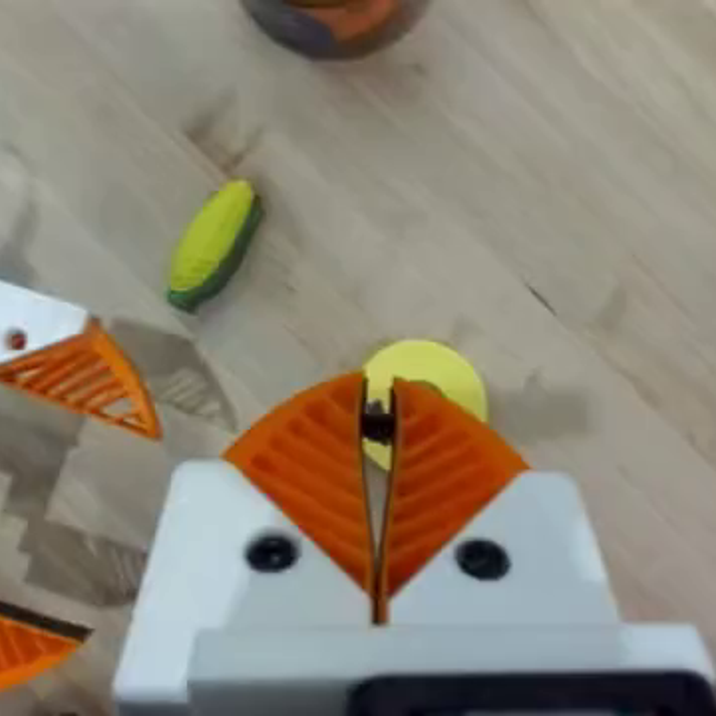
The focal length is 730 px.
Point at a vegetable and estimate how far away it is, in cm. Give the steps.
Pixel: (213, 243)
Edges: (180, 309), (245, 179)
Apparent size = √((245 − 180)² + (309 − 179)²) = 145 px
True size ≈ 9.2 cm
Distance = focal length × true size / apparent size = 730 × 9.2 / 145 = 46.3 cm
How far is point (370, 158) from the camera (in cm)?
48.9
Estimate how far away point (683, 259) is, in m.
0.488
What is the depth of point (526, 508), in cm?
14.3
